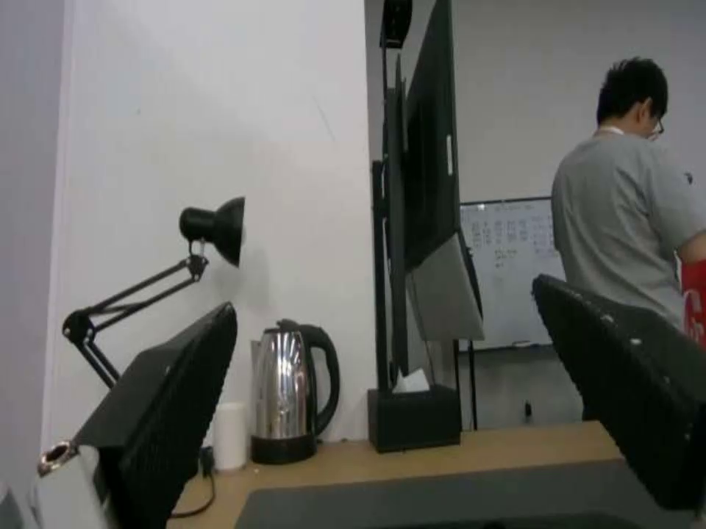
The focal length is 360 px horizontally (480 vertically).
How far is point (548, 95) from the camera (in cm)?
312.3
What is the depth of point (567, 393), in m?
2.85
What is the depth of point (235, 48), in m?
1.01
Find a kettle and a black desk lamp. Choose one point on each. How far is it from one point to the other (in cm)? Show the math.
Kettle: pixel (287, 425), depth ≈ 78.3 cm
Black desk lamp: pixel (219, 226), depth ≈ 75.2 cm
Difference in the image plane ≈ 35.4 cm
Depth difference = 78.3 − 75.2 = 3.1 cm
Total distance = √(difference in the image plane² + depth difference²) = √(35.4² + 3.1²) = 35.5 cm
